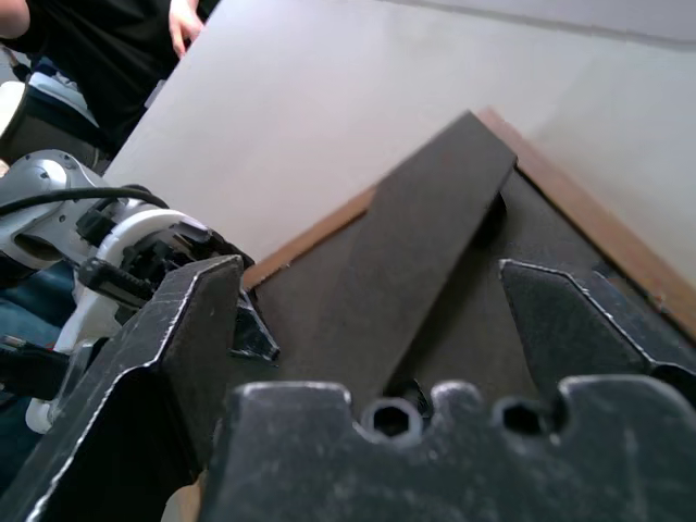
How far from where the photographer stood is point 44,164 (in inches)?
10.29

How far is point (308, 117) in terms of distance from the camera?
0.372 meters

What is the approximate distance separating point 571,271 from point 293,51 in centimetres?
43.7

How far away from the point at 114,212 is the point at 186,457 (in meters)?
0.227

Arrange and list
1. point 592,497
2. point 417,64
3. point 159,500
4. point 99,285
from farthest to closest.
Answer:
1. point 417,64
2. point 99,285
3. point 159,500
4. point 592,497

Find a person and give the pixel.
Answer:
(120,45)

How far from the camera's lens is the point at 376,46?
35.4 cm

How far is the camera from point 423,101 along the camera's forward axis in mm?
289

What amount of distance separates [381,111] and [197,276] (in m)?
0.264

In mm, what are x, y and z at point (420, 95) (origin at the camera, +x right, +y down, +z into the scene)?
(53, -114, 293)

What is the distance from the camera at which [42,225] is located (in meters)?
0.249

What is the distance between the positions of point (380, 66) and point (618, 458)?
34.1 cm

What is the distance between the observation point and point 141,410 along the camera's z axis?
60 millimetres

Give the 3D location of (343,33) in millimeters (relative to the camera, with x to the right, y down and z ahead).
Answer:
(1, -212, 397)

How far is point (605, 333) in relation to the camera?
67 mm

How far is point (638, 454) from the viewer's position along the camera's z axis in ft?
0.149

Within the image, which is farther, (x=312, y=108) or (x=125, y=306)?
(x=312, y=108)
